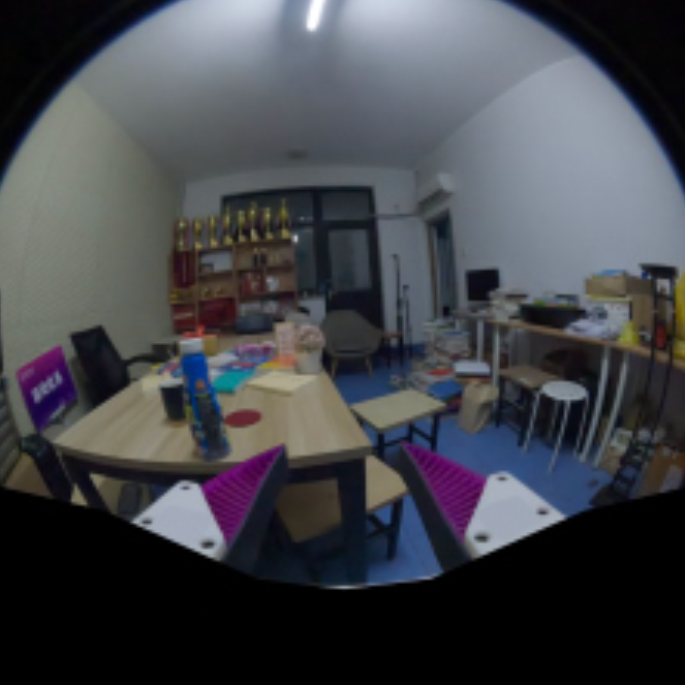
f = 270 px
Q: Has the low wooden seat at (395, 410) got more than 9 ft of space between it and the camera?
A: no
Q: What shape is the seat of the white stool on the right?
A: Round.
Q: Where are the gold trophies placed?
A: The gold trophies are on top of the wooden shelving unit.
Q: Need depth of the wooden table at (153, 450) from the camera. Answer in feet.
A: 1.3 ft
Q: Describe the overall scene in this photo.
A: This is a cluttered room with a blue floor, pale walls and a wooden table in the foreground holding a bottle, papers and other items. Shelves stand at the back, and a long desk piled with things runs along the right wall. Stools, chairs and stacks of items are spread around the floor.
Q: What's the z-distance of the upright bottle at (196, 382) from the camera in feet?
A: 1.3 ft
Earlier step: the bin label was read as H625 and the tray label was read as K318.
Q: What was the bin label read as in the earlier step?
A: H625
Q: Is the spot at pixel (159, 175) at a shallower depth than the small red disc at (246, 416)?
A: no
